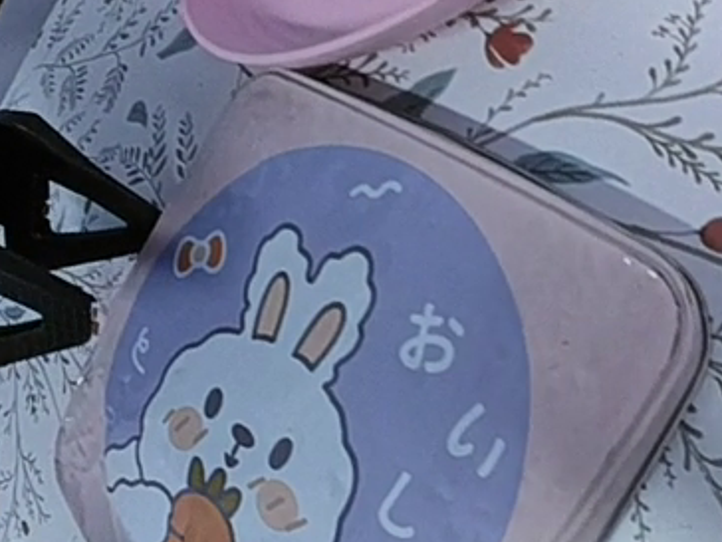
Input: Need the farther of the spot at (324, 415) and the spot at (246, 88) from the camera.
Output: spot at (246, 88)
Input: Need the farther of the spot at (554, 177) and the spot at (371, 4) from the camera.
Output: spot at (371, 4)
Input: How far away from the viewer does the spot at (415, 70) sit? I need it in cm. Number only.
Output: 20.4
